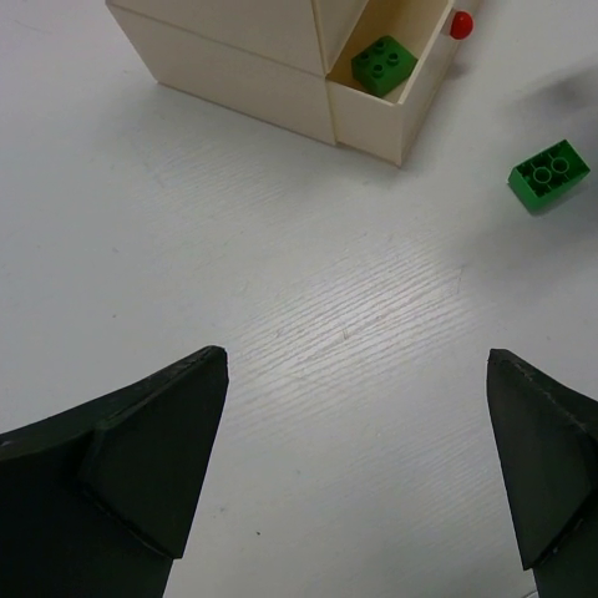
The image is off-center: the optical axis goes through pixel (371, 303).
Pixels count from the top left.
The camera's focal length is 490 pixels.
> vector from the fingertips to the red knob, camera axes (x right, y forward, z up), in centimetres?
(7.4, 21.5, 22.7)
